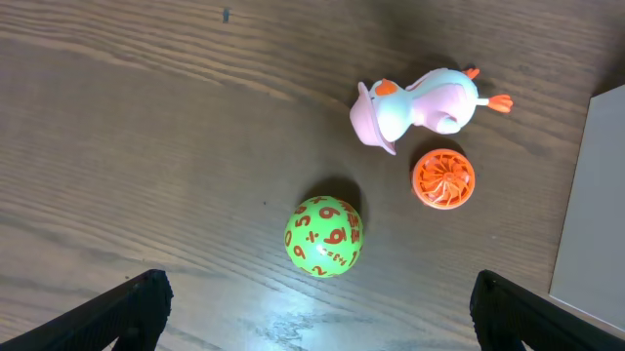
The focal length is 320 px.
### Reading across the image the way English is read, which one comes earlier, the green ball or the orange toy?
the green ball

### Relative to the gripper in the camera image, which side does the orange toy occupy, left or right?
right

